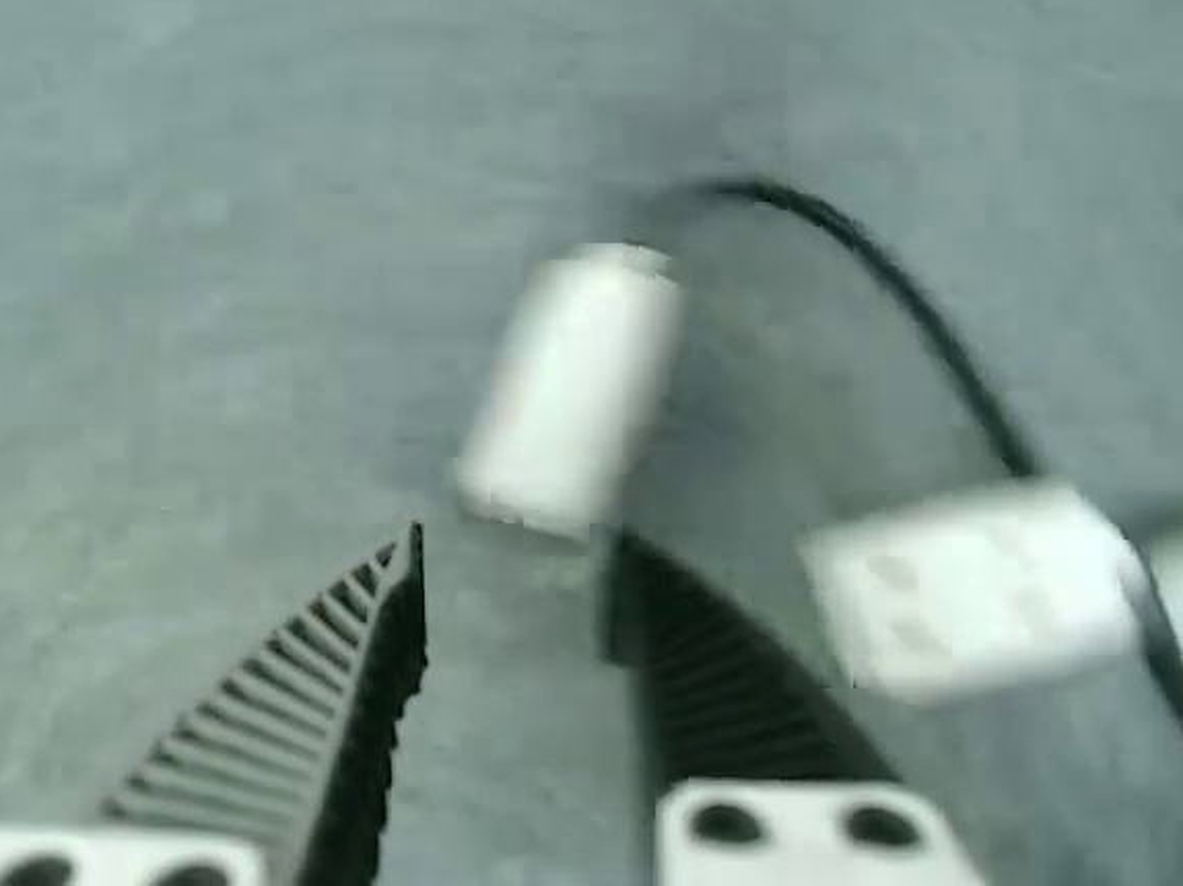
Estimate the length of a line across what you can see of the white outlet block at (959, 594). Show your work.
True span: about 6.1 cm
Endpoints: (829, 629), (1132, 550)
Span in the image = sqrt((1132 - 829)^2 + (629 - 550)^2) = 313 px
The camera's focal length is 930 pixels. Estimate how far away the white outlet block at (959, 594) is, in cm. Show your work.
Distance = focal length * true span / span in the image = 930 * 6.1 / 313 = 18.1 cm
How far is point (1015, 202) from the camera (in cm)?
20.4
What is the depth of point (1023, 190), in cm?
20.5
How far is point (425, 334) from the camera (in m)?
0.195
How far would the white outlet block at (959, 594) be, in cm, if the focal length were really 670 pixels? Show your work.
Distance = focal length * true span / span in the image = 670 * 6.1 / 313 = 13.1 cm
